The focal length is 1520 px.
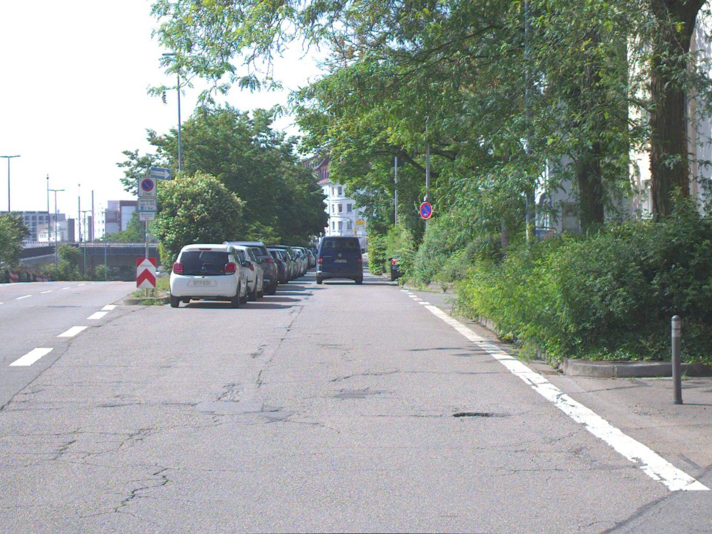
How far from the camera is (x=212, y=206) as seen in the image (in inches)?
2114

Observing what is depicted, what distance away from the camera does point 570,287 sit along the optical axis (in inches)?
695

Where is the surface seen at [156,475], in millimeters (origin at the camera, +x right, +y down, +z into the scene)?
(-1273, 1320, 9749)

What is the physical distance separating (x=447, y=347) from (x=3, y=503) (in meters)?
12.7

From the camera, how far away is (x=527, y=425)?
12.5 m

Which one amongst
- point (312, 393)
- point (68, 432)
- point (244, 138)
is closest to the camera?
point (68, 432)

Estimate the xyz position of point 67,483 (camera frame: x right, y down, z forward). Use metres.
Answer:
(-1.78, 1.33, 9.43)

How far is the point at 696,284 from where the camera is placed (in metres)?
17.9

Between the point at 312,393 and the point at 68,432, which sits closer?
the point at 68,432

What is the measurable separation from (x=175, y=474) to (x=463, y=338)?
45.9 ft

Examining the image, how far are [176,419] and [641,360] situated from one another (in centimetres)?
651

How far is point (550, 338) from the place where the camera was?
64.5 ft

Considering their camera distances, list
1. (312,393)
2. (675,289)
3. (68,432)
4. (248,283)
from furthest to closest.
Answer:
(248,283)
(675,289)
(312,393)
(68,432)

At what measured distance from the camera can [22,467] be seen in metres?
10.1

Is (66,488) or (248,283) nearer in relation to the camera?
(66,488)

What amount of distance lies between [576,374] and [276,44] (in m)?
6.40

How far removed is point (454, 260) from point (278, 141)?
25913 mm

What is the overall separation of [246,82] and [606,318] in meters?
7.66

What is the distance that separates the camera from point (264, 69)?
24.4 m

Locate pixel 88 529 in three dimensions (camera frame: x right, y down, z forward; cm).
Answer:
(-138, 135, 791)

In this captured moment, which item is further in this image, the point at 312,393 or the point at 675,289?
the point at 675,289

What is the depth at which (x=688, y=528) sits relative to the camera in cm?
797

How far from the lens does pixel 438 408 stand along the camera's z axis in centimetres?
1375
